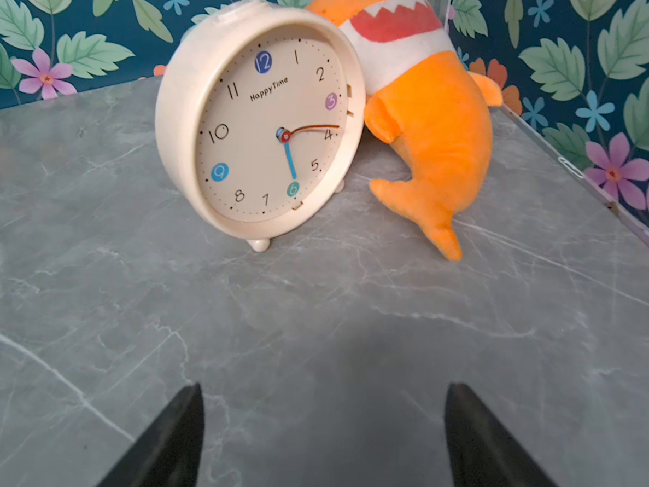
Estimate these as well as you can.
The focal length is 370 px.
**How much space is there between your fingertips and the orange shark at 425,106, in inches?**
7.3

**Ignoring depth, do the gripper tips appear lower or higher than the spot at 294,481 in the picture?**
higher

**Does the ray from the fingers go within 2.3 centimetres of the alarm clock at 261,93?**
no

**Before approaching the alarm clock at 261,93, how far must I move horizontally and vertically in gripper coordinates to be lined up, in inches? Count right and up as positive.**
-1.1, 1.8

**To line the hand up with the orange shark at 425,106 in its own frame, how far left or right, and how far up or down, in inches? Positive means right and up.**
2.7, 1.1

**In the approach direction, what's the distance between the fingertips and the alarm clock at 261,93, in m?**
0.132

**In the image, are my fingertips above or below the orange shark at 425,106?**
below

